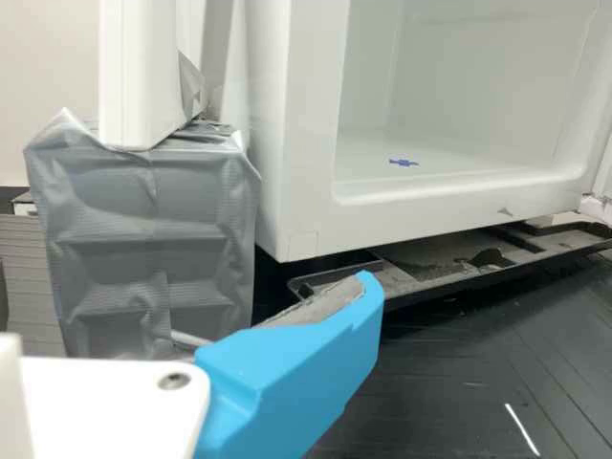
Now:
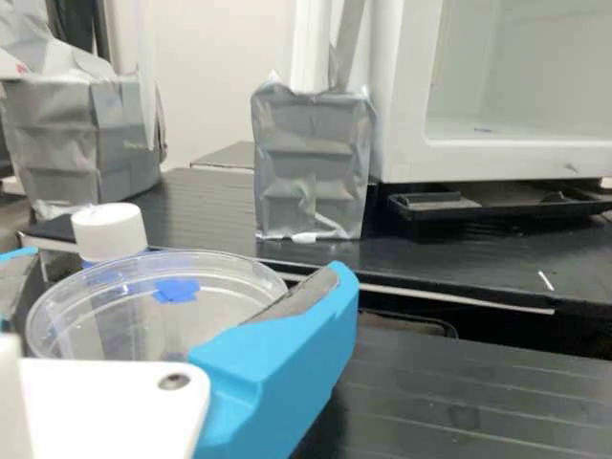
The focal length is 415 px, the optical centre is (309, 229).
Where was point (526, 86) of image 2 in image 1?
[438, 99]
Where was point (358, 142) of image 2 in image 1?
[233, 221]
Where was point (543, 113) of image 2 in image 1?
[459, 132]
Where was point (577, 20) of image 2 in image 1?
[495, 24]
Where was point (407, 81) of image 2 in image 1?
[305, 118]
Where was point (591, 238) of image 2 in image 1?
[543, 313]
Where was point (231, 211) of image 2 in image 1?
[45, 309]
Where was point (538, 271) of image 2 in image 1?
[504, 401]
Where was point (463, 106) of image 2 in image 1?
[370, 119]
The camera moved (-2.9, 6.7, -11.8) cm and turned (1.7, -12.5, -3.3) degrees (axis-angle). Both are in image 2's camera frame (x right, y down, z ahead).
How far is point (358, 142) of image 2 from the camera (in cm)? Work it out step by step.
In image 1: (233, 221)
Lens distortion: small
Corrected for the turn = (233, 221) rotated by (-1.7, 12.5, 3.3) degrees = (325, 232)
Shift in y = 232 - 142 = 90 px
Pixels from centre = 232 - 229 = 3 px
Depth = (focal length * move down - pixels from centre * move ahead) / shift = (415 * 6.7 - 3 * (-11.8)) / 90 = (2780.5 - (-35.4)) / 90 = 2815.9 / 90 = 31.3 cm
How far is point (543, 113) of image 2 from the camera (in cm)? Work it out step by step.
In image 1: (459, 132)
Lens distortion: small
Corrected for the turn = (459, 132) rotated by (-1.7, 12.5, 3.3) degrees = (576, 147)
Shift in y = 147 - 113 = 34 px
Pixels from centre = 147 - 229 = -82 px
Depth = (focal length * move down - pixels from centre * move ahead) / shift = (415 * 6.7 - (-82) * (-11.8)) / 34 = (2780.5 - 967.6) / 34 = 1812.9 / 34 = 53.3 cm
